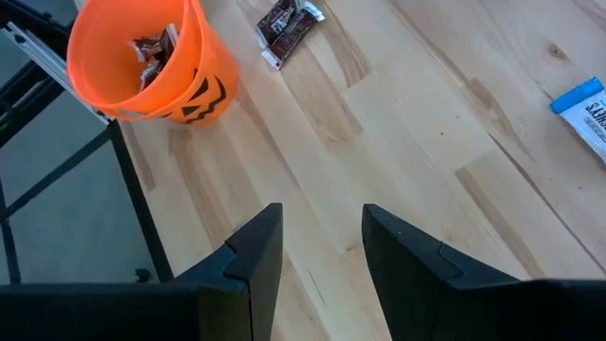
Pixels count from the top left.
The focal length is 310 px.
Robot self-check: advance 0.14 m in gripper direction; still short of the dark brown candy bar at (308, 17)? Return a boolean. -> true
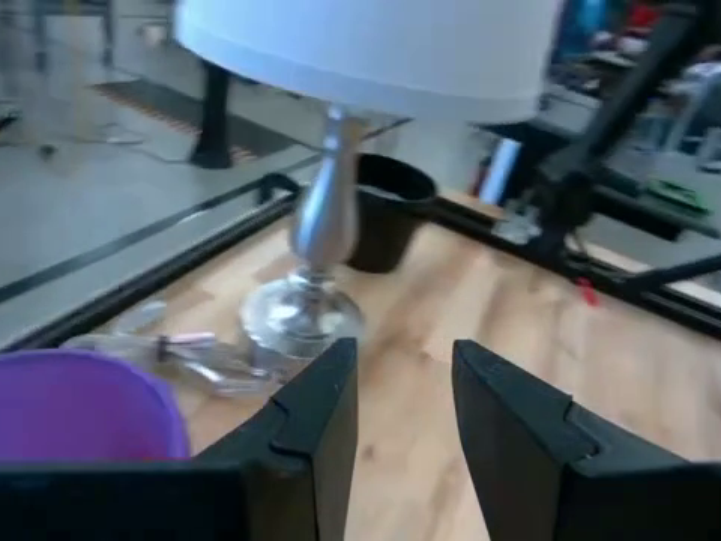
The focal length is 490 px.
Robot self-check: advance 0.06 m in gripper direction; still short of the purple cup at (50, 404)? Return a boolean. -> true
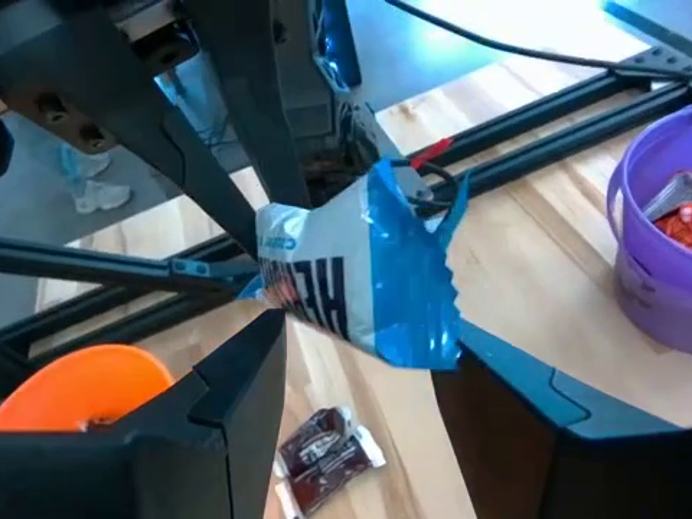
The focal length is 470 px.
Robot self-check: advance 0.087 m in gripper direction; still short of the dark brown candy bar at (325, 430)? Return a boolean. -> true
